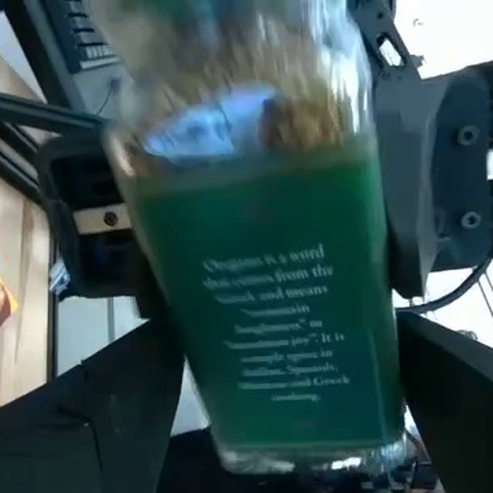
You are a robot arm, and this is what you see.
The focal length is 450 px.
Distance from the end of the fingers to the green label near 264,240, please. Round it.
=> 4 centimetres
